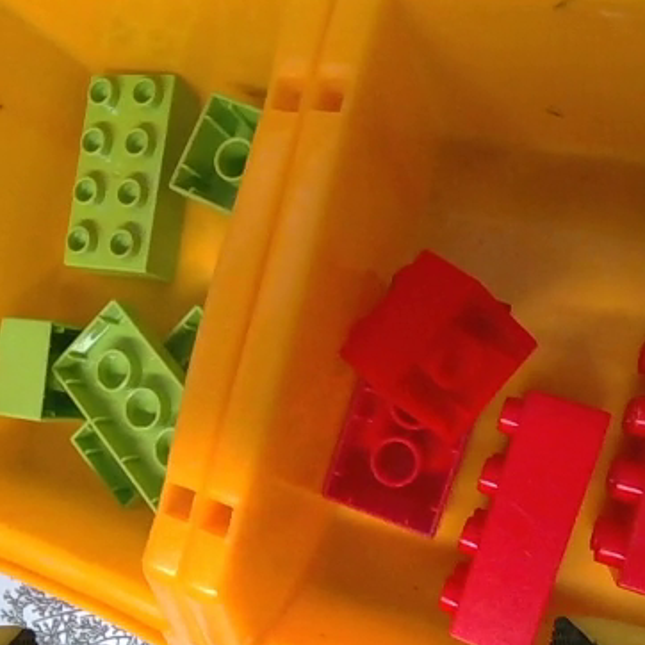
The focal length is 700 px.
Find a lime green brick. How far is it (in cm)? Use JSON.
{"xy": [25, 391], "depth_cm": 21.6}
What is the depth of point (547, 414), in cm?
16.5
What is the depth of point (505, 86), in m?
0.168
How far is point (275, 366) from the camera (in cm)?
14.1
